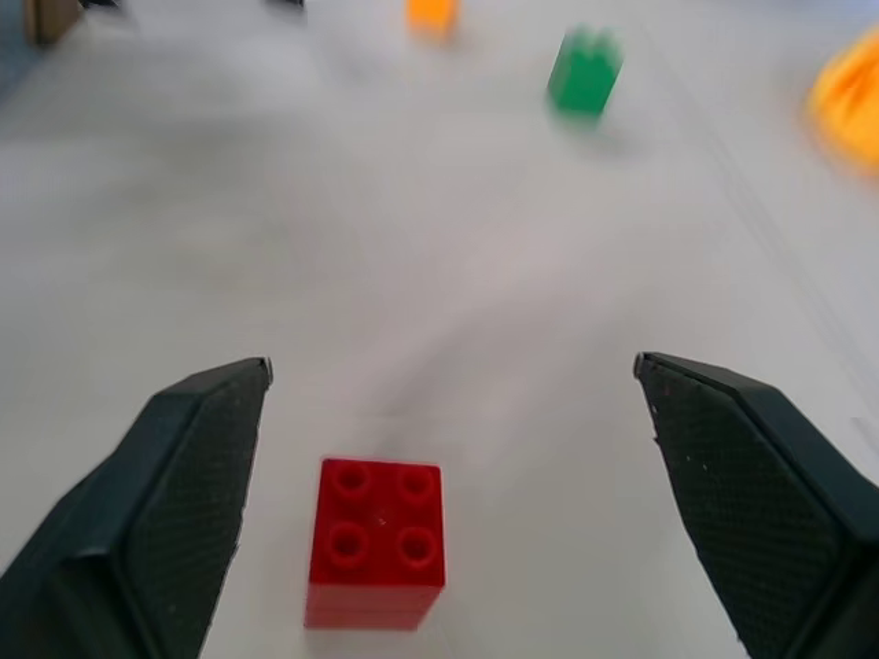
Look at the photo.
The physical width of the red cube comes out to 3.1 cm.
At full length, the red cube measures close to 4.6 cm.
